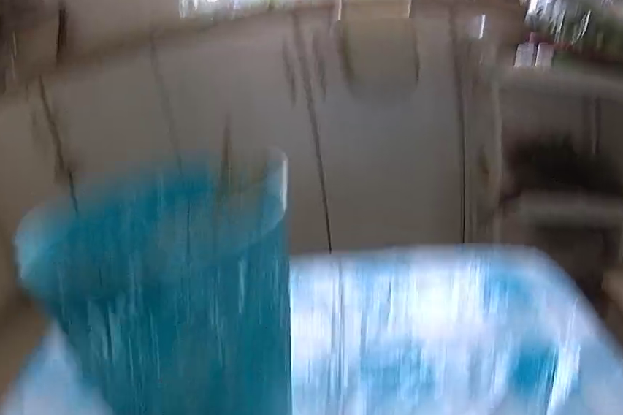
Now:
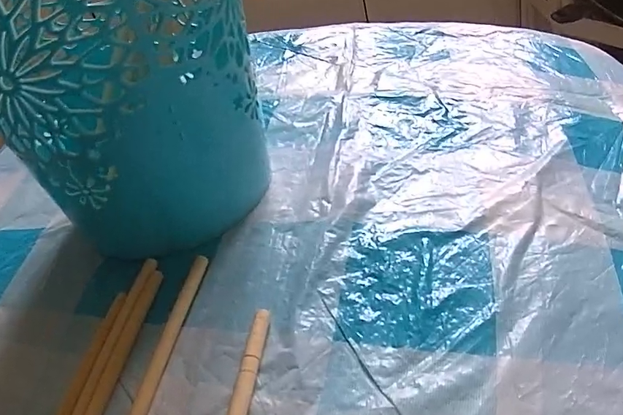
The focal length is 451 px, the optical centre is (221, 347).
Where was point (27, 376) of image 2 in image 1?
out of view
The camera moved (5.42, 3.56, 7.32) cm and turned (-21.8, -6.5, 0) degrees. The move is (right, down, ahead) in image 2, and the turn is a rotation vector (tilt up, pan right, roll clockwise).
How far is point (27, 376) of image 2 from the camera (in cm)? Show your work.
In image 1: out of view, so can't triangulate
Depth ≈ 18.7 cm
